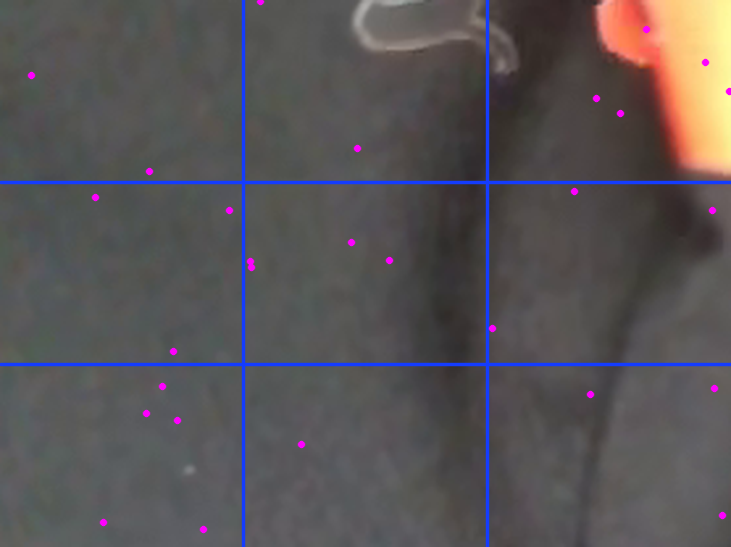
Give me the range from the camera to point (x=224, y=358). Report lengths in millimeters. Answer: ~125 millimetres
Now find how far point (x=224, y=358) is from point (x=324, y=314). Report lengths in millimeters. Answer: ~9 millimetres
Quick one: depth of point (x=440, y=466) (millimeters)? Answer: ~125 millimetres
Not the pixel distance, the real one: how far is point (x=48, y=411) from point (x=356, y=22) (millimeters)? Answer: ~41 millimetres
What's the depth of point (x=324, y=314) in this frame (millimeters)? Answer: ~122 millimetres
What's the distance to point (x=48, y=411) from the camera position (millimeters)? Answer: ~129 millimetres
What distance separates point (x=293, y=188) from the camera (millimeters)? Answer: ~119 millimetres
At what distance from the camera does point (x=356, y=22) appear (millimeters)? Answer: ~113 millimetres
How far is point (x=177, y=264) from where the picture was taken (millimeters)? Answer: ~123 millimetres
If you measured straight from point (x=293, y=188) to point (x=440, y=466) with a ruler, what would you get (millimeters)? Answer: ~25 millimetres
